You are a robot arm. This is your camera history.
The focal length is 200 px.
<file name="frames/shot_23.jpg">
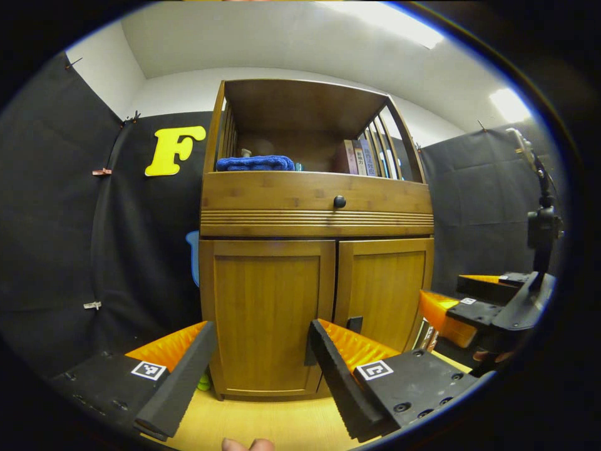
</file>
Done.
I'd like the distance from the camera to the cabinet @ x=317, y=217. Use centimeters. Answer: 41 centimeters
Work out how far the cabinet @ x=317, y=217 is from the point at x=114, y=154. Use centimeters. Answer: 106 centimeters
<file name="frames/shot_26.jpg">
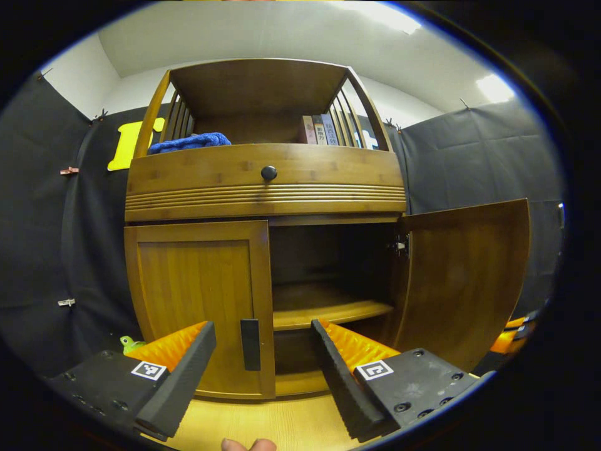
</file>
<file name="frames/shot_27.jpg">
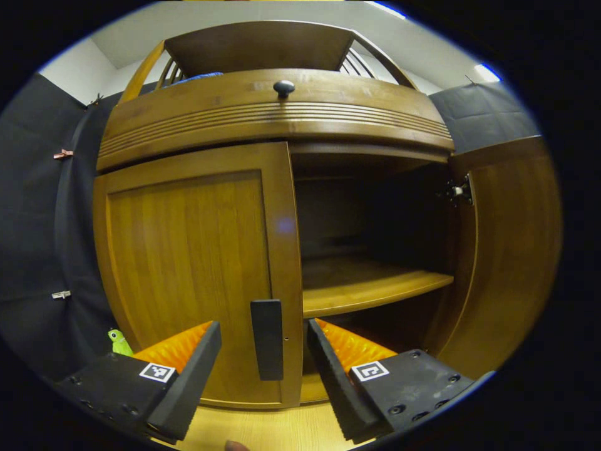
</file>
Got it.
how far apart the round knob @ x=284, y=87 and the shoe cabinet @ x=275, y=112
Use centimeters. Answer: 4 centimeters
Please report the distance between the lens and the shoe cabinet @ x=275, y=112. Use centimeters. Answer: 20 centimeters
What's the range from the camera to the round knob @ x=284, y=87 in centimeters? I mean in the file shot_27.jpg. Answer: 19 centimeters
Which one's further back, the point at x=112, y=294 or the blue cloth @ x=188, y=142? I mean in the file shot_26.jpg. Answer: The point at x=112, y=294
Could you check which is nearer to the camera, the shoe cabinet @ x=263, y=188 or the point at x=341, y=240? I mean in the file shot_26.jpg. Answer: The shoe cabinet @ x=263, y=188
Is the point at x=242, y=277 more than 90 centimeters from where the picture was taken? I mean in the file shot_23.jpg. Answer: No
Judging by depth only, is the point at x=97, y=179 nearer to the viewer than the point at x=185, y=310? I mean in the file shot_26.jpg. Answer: No
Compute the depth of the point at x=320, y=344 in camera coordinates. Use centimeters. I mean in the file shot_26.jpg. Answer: 12 centimeters
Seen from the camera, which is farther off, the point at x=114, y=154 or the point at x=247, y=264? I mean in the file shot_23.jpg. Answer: The point at x=114, y=154
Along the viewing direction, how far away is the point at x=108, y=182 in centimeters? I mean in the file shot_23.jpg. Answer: 60 centimeters
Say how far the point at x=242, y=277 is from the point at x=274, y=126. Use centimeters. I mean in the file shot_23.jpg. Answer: 74 centimeters
